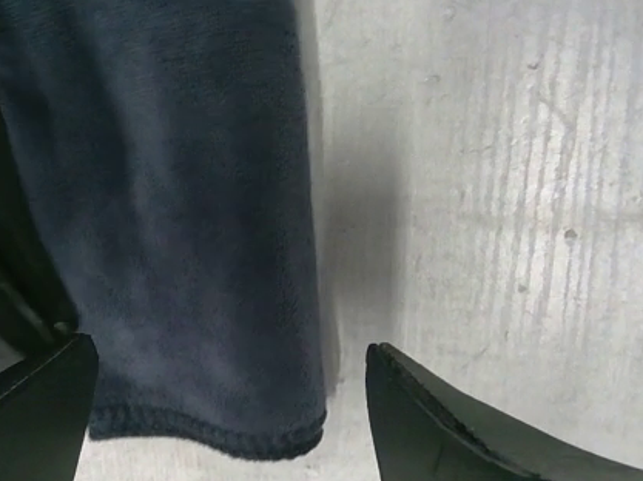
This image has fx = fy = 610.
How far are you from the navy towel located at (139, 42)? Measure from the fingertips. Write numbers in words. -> four inches
